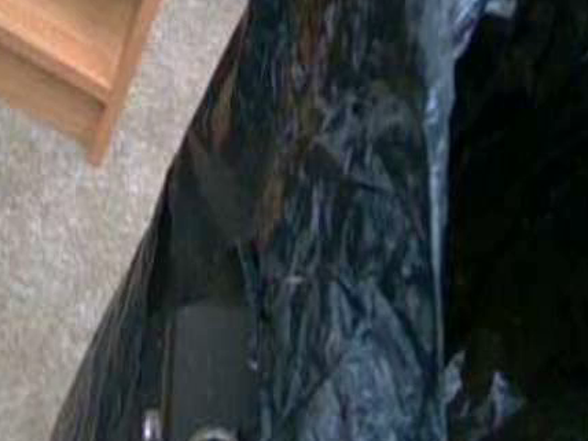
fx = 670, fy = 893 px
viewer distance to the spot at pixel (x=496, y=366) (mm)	233
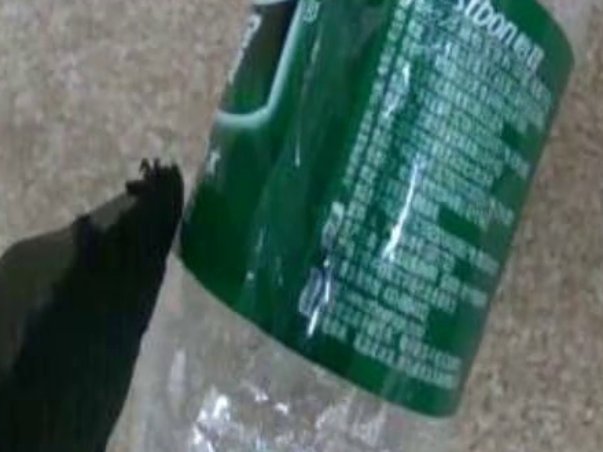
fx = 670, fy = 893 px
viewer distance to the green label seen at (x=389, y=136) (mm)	104
